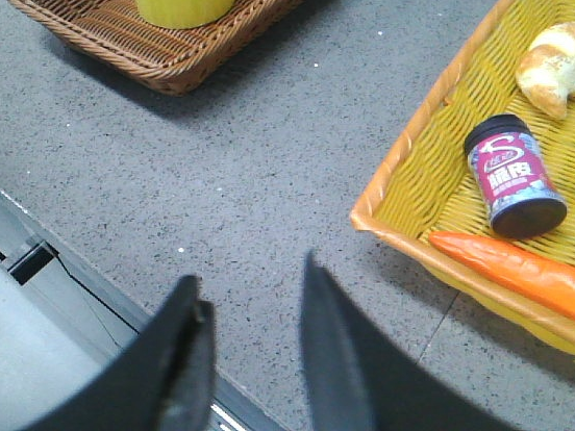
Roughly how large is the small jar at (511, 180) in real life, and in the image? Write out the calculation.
True size: about 8.5 cm
Opposite edges: (484, 122), (537, 234)
Size in pixels = sqrt((537 - 484)^2 + (234 - 122)^2) = 124 px
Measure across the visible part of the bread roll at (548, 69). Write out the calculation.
True size: about 7.5 cm
Opposite edges: (548, 28), (548, 113)
Size in pixels = 113 - 28 = 85 px
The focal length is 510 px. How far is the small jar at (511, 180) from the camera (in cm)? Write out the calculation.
Distance from the camera = focal length * true size / size in pixels = 510 * 8.5 / 124 = 35.0 cm
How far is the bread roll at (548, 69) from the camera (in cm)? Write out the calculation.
Distance from the camera = focal length * true size / size in pixels = 510 * 7.5 / 85 = 45.0 cm
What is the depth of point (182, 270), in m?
0.376
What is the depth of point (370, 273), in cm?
36.4
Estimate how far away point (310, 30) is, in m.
0.553
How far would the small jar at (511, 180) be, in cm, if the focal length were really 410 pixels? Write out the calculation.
Distance from the camera = focal length * true size / size in pixels = 410 * 8.5 / 124 = 28.1 cm
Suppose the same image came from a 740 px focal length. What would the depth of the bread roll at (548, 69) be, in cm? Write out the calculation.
Distance from the camera = focal length * true size / size in pixels = 740 * 7.5 / 85 = 65.3 cm
